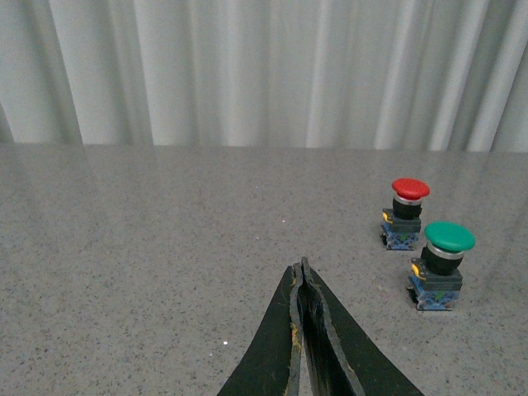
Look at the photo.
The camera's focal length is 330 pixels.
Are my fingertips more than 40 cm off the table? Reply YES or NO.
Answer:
NO.
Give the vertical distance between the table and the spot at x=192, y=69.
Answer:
15.0 cm.
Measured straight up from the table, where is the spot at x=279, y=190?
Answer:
0.0 cm.
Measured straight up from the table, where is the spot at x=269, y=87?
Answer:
11.7 cm.
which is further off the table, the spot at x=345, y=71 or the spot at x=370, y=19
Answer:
The spot at x=370, y=19.
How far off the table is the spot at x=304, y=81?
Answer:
13.0 cm.
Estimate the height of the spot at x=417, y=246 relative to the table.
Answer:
0.0 cm.
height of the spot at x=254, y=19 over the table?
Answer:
23.4 cm.
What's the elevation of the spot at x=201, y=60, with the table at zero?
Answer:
16.5 cm.
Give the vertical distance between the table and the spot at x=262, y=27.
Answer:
22.1 cm.
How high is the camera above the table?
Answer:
22.2 cm.
